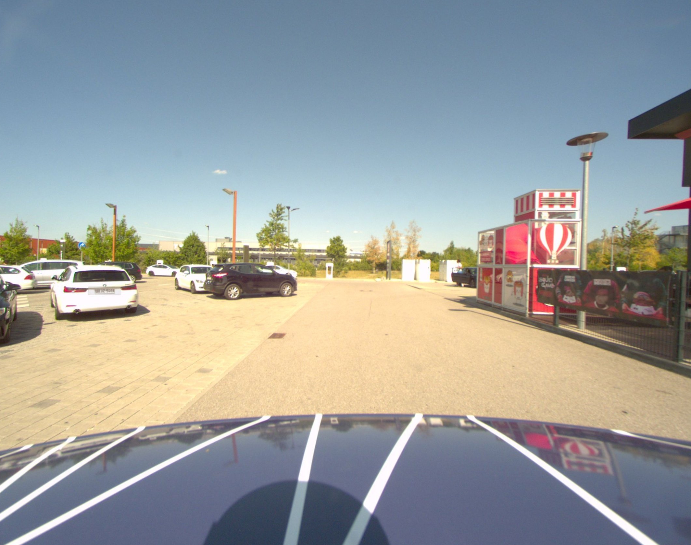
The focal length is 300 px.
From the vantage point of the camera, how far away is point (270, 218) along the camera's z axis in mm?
23181

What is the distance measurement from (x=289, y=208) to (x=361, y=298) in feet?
39.7

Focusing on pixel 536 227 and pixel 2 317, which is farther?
pixel 536 227

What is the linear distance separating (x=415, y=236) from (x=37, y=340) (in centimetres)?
4954

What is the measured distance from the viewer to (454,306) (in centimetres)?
1163

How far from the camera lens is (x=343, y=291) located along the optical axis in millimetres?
17773

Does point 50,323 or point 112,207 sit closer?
point 50,323

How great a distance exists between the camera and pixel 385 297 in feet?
48.1

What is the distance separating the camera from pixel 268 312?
10.1m

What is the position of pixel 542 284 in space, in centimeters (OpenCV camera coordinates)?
(458, 28, 746)

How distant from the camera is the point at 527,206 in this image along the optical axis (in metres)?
10.3

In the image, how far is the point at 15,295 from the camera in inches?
226

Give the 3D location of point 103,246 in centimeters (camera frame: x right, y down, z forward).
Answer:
(-1949, -208, 2196)

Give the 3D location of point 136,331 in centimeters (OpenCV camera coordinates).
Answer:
(-513, 144, 681)

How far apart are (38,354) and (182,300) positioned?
24.3ft

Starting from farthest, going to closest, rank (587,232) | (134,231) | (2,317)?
1. (134,231)
2. (587,232)
3. (2,317)

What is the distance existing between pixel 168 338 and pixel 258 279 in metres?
6.65

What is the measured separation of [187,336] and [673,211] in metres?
9.86

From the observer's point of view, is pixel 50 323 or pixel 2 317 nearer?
pixel 2 317

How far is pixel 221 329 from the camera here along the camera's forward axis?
739 centimetres

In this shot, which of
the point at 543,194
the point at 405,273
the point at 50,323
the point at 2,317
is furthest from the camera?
the point at 405,273

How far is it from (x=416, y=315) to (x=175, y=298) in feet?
34.8

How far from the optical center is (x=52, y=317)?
720 cm
